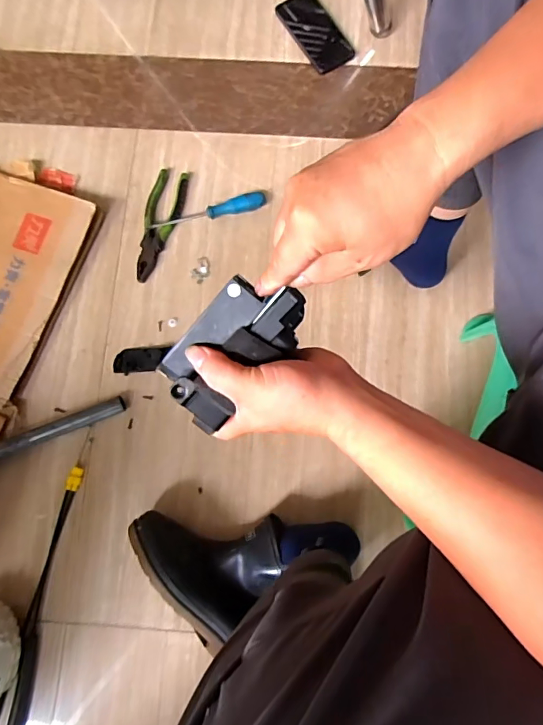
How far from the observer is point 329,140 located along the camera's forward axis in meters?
0.799

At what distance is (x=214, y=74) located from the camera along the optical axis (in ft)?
2.727

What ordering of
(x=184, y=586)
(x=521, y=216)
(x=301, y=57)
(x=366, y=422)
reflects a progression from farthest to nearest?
1. (x=301, y=57)
2. (x=184, y=586)
3. (x=521, y=216)
4. (x=366, y=422)

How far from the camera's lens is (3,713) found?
2.145ft

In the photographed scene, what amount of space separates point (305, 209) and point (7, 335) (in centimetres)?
65.0

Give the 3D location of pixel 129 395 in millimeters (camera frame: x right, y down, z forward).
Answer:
(-222, 52, 726)

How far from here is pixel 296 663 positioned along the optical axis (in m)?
0.262

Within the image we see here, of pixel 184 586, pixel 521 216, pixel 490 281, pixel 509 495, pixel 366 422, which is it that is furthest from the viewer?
pixel 490 281

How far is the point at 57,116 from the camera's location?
816 mm

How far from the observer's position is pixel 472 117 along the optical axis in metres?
0.240

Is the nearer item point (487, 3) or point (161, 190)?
point (487, 3)

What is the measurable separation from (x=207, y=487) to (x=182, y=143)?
0.582 metres

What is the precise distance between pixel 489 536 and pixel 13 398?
702mm

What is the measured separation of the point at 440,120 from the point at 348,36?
77.0 cm

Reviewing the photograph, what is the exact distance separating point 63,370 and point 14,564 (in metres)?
0.298

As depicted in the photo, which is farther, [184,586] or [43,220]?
[43,220]

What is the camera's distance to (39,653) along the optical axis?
2.186 feet

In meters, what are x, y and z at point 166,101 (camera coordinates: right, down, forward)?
(-0.188, -0.469, 0.822)

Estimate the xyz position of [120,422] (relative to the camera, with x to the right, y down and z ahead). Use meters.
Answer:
(-0.235, 0.094, 0.718)

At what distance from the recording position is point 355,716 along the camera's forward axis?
230 millimetres

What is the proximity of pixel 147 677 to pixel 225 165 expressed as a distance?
0.809 m

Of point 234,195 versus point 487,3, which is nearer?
point 487,3

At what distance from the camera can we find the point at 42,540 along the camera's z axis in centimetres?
69.9
